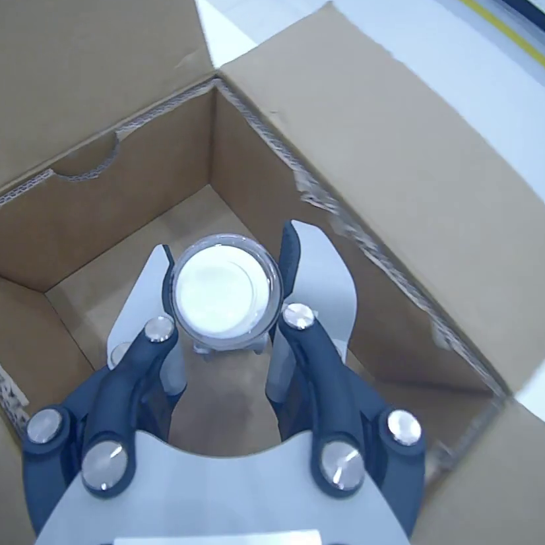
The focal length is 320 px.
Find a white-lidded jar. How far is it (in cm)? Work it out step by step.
Position in the image: (225, 292)
Endpoints: (220, 234), (231, 349)
Apparent size = sqrt((231 - 220)**2 + (349 - 234)**2) = 116 px
Physical size ~ 3.5 cm
Depth = focal length * physical size / apparent size = 320 * 3.5 / 116 = 9.7 cm
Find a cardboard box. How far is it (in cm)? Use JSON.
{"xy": [24, 87], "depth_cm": 17.4}
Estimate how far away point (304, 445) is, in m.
0.060
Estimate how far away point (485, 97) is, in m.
1.371
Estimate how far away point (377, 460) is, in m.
0.064
